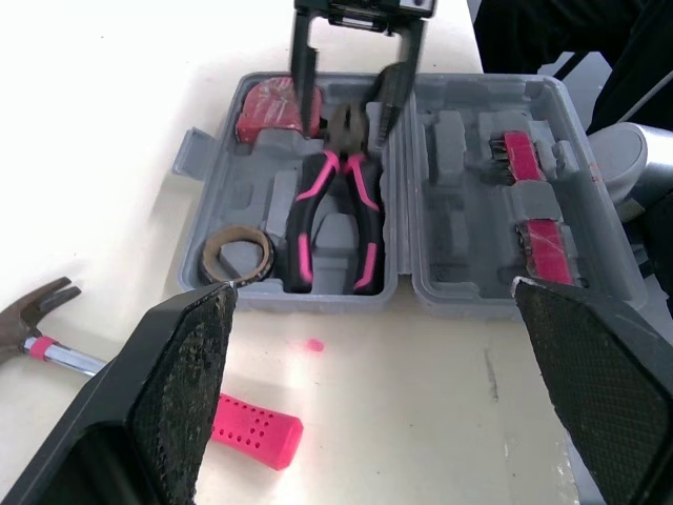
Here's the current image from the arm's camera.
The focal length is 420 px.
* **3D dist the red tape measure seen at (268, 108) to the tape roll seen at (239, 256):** 12.0 cm.
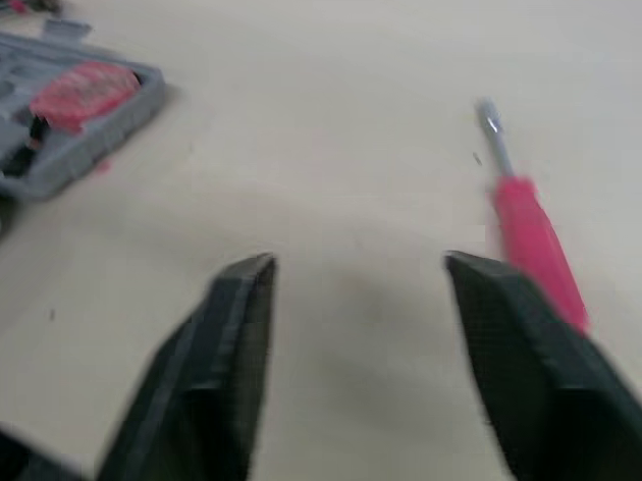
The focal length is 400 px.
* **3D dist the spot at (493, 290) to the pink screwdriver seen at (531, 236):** 12.3 cm.
